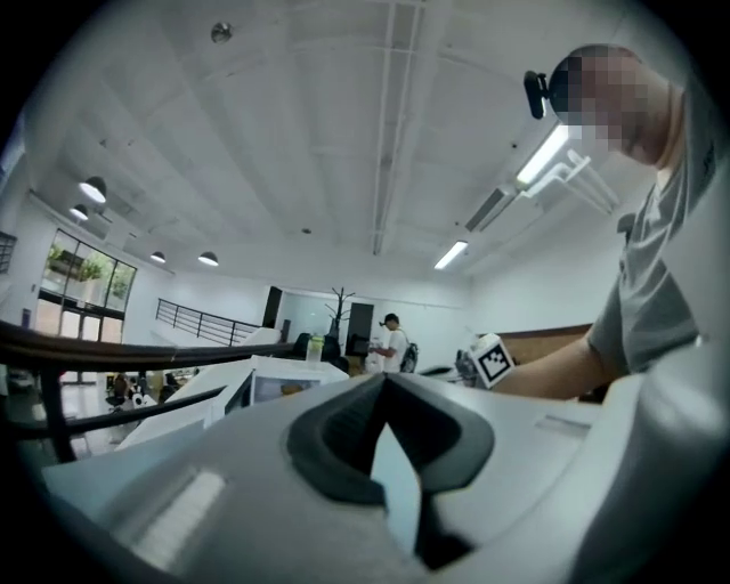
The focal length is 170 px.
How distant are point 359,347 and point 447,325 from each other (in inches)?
118.04

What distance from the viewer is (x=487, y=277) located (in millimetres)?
4237

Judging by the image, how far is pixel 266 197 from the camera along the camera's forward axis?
3.273 metres

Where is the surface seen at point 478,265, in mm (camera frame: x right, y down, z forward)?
(2883, -624, 4287)

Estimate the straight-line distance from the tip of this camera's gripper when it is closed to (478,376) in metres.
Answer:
0.244

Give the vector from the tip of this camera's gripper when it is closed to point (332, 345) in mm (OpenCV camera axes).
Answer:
(-335, 408, 1221)

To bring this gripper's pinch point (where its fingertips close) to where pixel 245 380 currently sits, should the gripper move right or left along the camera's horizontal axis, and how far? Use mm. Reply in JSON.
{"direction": "left", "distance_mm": 437}

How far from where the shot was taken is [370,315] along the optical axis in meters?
6.055

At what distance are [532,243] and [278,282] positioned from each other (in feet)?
21.245

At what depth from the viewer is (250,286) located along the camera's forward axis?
470.7 cm

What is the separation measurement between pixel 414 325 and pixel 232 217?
6007mm

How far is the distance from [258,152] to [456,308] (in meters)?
5.919

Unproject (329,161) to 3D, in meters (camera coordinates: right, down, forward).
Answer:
(-0.727, -2.090, 2.425)

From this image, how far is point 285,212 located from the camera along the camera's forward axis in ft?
12.453

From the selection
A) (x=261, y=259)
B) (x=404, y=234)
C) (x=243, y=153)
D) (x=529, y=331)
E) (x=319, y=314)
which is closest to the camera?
(x=243, y=153)

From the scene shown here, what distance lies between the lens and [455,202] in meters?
2.765

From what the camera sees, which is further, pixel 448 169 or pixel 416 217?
pixel 416 217

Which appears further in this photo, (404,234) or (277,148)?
(404,234)

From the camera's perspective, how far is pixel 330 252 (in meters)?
5.001

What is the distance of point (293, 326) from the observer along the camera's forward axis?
5.705 m

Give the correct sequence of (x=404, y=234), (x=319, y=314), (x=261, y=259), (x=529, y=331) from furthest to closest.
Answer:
(x=319, y=314) > (x=261, y=259) > (x=404, y=234) > (x=529, y=331)

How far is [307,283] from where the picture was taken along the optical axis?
4809mm

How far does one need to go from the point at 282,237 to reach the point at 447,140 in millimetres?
5043

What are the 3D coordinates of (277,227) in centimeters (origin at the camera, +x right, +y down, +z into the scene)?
(-271.8, -172.5, 440.5)

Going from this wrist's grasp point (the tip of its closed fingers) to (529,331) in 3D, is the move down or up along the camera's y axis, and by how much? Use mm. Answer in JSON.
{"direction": "down", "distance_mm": 828}

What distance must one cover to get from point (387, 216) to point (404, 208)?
37.8cm

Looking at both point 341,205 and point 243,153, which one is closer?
point 243,153
